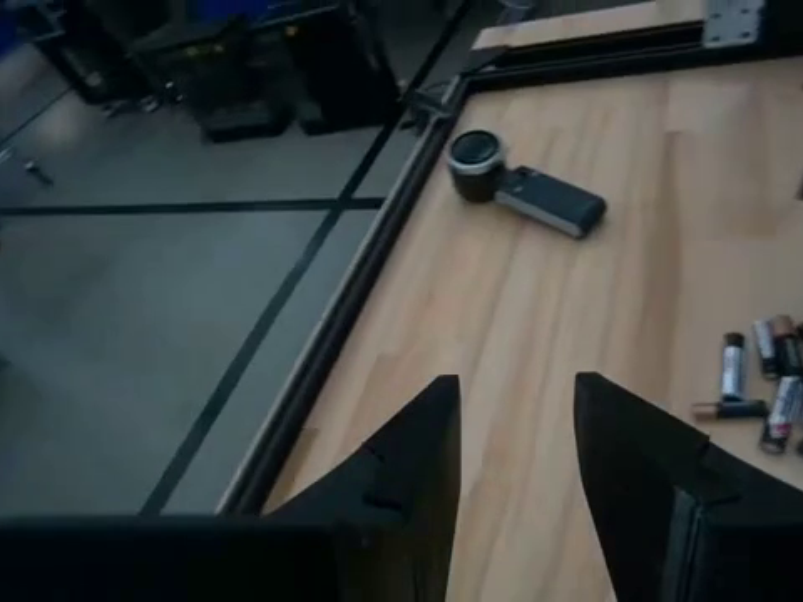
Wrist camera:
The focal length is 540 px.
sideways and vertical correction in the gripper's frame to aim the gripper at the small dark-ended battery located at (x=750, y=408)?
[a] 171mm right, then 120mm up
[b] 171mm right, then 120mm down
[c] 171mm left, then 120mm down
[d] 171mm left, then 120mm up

b

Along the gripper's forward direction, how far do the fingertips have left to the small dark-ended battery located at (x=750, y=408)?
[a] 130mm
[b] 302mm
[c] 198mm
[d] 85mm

c

